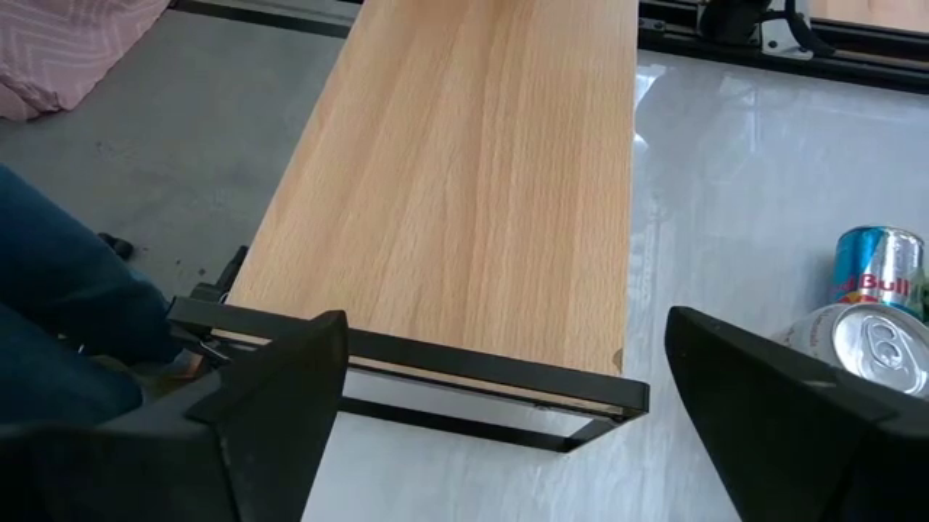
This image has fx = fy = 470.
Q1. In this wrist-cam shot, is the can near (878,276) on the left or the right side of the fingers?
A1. right

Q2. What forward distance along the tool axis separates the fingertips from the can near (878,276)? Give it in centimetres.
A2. 22.4

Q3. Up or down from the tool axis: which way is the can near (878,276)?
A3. down

